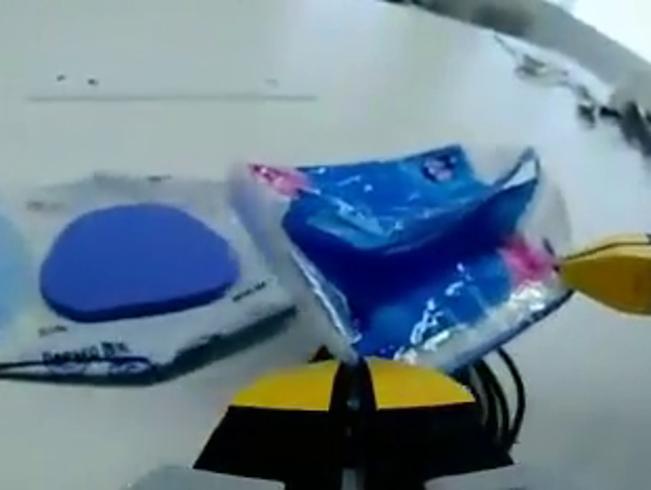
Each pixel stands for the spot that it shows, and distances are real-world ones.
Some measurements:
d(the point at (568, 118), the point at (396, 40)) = 377 mm
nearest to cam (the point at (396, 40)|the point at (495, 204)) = the point at (495, 204)
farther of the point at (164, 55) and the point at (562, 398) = the point at (164, 55)
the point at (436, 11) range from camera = 1991 mm
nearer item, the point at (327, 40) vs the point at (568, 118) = the point at (327, 40)
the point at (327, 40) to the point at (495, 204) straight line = 557 mm
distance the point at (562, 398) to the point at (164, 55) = 494 mm
